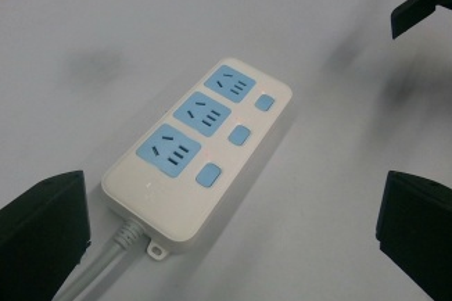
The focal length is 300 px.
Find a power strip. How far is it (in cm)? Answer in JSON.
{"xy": [167, 183], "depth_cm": 19.6}
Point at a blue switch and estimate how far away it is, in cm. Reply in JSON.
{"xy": [210, 172], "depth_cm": 20.4}
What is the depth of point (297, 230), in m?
0.219
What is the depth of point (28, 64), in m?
0.281
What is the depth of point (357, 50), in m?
0.345
